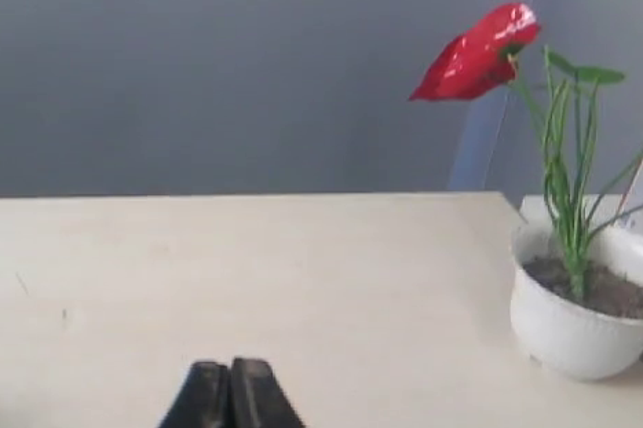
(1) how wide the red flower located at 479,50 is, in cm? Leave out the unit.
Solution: 6.2
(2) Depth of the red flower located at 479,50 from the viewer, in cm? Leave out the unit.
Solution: 64.3
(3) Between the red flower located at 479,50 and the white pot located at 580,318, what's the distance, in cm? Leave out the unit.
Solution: 28.5
